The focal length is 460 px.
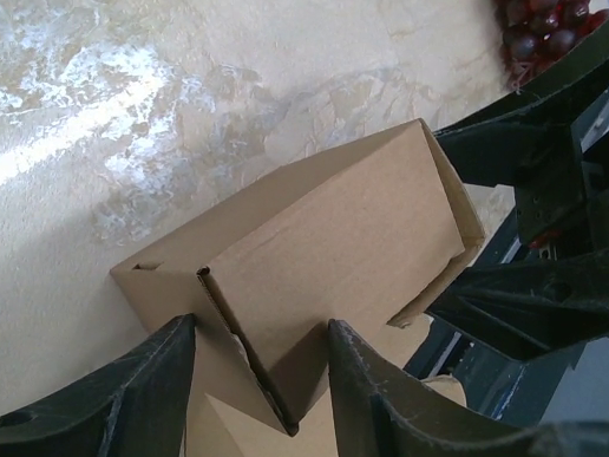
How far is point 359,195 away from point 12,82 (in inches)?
5.92

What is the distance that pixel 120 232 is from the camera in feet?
0.68

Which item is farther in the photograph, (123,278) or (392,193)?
(123,278)

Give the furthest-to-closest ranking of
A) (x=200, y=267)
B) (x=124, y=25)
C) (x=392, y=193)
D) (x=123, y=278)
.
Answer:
(x=124, y=25), (x=123, y=278), (x=392, y=193), (x=200, y=267)

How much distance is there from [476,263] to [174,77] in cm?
26.4

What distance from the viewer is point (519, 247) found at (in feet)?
1.34

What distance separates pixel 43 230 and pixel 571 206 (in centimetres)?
23.4

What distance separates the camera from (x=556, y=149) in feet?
0.77

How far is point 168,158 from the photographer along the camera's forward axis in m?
0.22

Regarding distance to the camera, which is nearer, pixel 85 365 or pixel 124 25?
pixel 85 365

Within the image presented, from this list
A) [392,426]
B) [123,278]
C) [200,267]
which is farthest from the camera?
[123,278]

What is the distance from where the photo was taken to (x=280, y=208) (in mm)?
146

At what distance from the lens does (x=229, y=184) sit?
243mm

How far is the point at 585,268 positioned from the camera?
16.9 centimetres

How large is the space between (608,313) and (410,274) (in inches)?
2.96

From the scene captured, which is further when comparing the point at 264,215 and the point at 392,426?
the point at 264,215

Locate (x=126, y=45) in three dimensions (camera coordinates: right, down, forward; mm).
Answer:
(-84, -86, 216)

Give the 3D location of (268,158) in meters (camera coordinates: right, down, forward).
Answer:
(-0.020, -0.039, 0.258)

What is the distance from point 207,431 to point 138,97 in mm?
167

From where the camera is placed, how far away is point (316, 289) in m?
0.14

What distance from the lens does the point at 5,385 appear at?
0.18 m

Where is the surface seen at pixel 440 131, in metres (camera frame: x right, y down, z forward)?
(0.069, -0.049, 0.240)

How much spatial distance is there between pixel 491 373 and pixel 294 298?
28.2 cm
